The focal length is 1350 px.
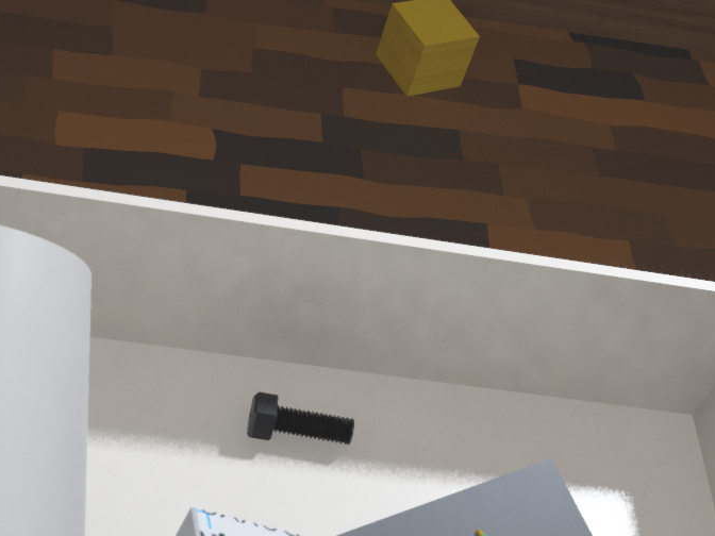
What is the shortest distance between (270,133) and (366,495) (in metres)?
0.19

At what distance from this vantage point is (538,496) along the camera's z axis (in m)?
0.43

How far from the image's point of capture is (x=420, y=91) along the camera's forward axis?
642 mm

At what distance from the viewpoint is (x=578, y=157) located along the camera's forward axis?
640mm

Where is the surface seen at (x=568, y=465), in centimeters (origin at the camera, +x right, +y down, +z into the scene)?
(7.9, 7.4, 50.8)

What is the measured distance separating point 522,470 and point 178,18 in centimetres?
30.5

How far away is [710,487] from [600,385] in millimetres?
56

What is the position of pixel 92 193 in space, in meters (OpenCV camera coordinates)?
(-0.088, -0.025, 0.442)

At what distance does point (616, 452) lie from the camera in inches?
20.40

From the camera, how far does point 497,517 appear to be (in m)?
0.42

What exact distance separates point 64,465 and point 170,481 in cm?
15.5

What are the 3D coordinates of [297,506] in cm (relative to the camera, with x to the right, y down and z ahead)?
(-2.1, 8.3, 46.7)

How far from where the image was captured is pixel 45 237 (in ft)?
1.49

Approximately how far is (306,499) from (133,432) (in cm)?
6.5

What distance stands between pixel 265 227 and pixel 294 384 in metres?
0.08

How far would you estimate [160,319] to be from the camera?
19.18 inches

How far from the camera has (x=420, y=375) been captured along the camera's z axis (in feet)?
1.70

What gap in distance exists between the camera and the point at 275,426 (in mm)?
477
